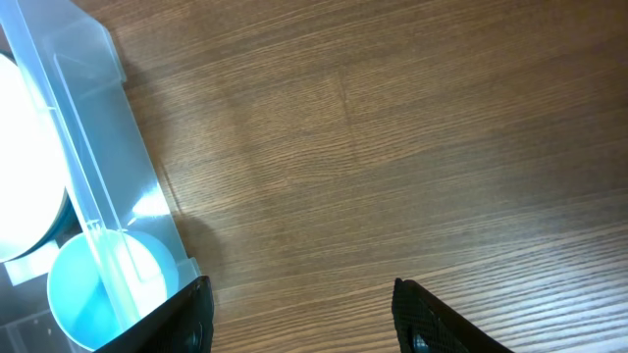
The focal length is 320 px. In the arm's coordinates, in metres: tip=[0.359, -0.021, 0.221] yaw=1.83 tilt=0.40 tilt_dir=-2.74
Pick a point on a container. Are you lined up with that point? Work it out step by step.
Container: pixel (60, 42)
Where the gripper would land: (325, 202)
Offset right in the image ≈ -0.209 m
Offset up in the image ≈ 0.133 m
Image right, in the arm's axes = (cos(yaw), sin(yaw)) = (cos(1.83), sin(1.83)) = (-0.256, 0.967)
Image up, in the arm's axes = (-sin(yaw), cos(yaw)) = (-0.967, -0.256)
Move = offset right · image right + offset up · image up = -0.209 · (-0.256, 0.967) + 0.133 · (-0.967, -0.256) = (-0.075, -0.236) m
New position = tip + move = (0.359, -0.021) + (-0.075, -0.236) = (0.284, -0.257) m
Length of the move = √((-0.075)² + (-0.236)²) = 0.248 m
Lined up (within 0.02 m)? 0.248 ≥ 0.02, so no
